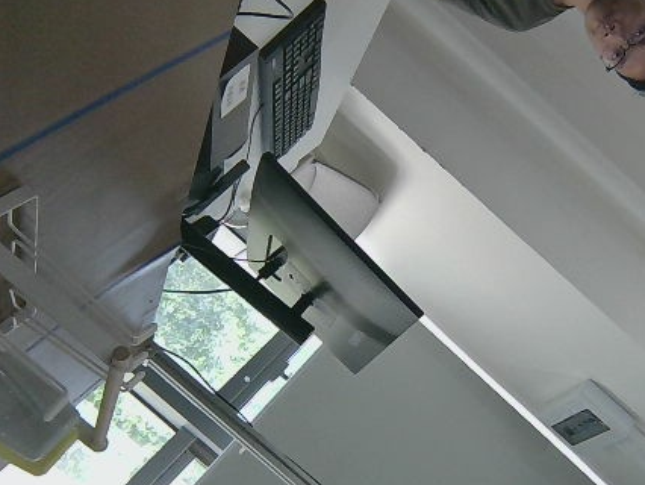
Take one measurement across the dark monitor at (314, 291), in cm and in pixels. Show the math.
Real span ~ 31.1 cm
Endpoints: (248, 222), (376, 355)
Apparent span = sqrt((376 - 248)**2 + (355 - 222)**2) = 185 px
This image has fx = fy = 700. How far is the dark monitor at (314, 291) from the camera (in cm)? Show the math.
Distance = focal length * real span / apparent span = 700 * 31.1 / 185 = 117.7 cm
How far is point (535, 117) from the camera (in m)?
2.397
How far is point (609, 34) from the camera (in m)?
1.583
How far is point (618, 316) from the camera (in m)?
2.367
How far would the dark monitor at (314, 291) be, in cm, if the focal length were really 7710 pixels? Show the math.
Distance = focal length * real span / apparent span = 7710 * 31.1 / 185 = 1296.1 cm
